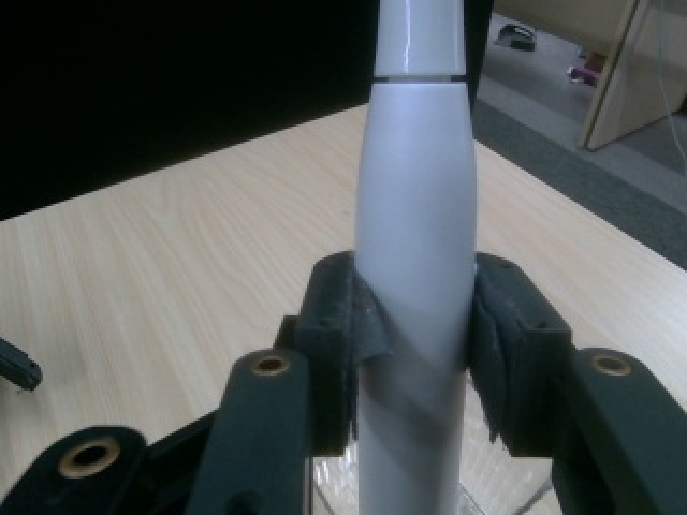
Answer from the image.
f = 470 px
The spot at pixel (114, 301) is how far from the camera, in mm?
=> I'd estimate 404 mm.
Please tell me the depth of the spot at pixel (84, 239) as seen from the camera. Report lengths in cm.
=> 46.5 cm or so.
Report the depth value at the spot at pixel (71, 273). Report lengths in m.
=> About 0.430 m.
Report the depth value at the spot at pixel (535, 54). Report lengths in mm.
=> Looks like 2297 mm.
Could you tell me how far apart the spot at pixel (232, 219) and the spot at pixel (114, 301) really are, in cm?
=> Close to 13.2 cm.
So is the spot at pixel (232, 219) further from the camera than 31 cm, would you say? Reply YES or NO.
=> YES
